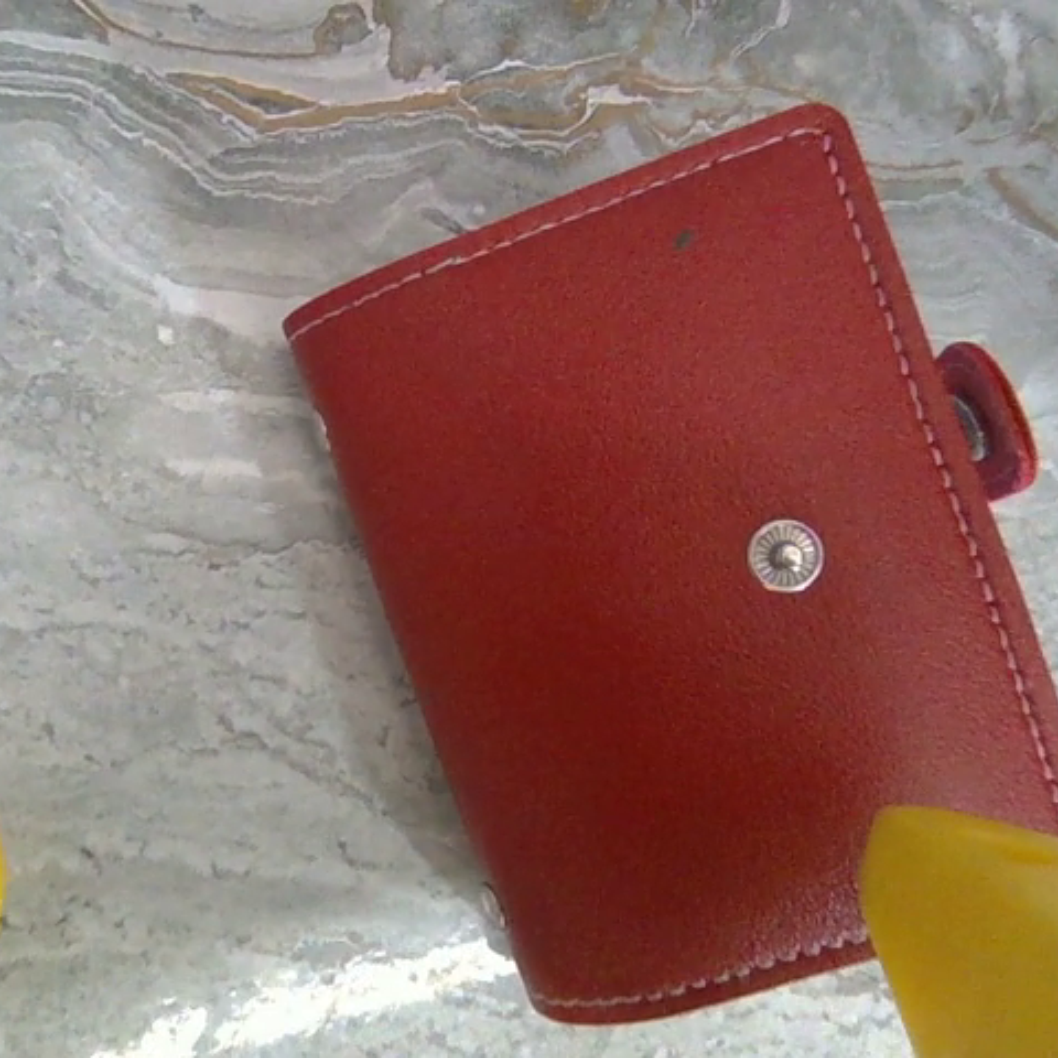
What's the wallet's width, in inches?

That'd be about 3.5 inches.

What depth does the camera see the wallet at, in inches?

It's about 4.3 inches away.

